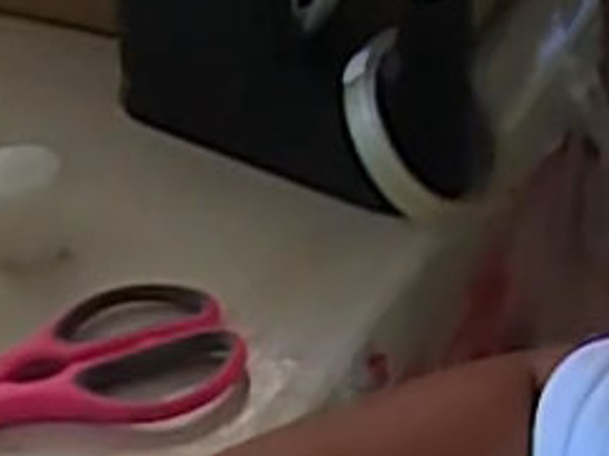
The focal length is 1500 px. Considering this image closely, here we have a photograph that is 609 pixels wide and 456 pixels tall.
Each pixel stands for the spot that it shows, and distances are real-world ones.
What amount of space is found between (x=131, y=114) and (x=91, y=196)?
7.9 cm

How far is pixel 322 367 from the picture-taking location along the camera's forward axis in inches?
23.43

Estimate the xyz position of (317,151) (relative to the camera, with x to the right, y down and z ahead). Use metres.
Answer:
(0.006, -0.036, 0.708)

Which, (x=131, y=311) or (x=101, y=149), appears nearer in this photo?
(x=131, y=311)

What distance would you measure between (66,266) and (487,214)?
193 millimetres

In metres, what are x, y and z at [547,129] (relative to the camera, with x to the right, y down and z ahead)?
(0.127, -0.052, 0.800)

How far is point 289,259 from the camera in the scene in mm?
639

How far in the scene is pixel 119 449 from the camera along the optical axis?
1.800 ft

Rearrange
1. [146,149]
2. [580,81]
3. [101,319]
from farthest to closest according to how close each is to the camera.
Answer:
[580,81] → [146,149] → [101,319]

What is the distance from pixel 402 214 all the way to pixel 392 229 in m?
0.018

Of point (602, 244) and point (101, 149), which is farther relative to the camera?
point (602, 244)

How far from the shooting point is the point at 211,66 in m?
0.681

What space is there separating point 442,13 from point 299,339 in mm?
152

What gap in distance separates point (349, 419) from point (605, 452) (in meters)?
0.075

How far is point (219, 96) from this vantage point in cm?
68.7

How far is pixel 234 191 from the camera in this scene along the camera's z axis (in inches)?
26.91

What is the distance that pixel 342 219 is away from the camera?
673 millimetres

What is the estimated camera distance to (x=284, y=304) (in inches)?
24.28

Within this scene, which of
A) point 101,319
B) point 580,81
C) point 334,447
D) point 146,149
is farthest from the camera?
point 580,81

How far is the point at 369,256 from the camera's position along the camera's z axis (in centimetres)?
64.4

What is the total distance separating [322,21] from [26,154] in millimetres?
147

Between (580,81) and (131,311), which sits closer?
(131,311)

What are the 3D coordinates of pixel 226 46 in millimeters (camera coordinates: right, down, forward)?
(-35, -82, 676)
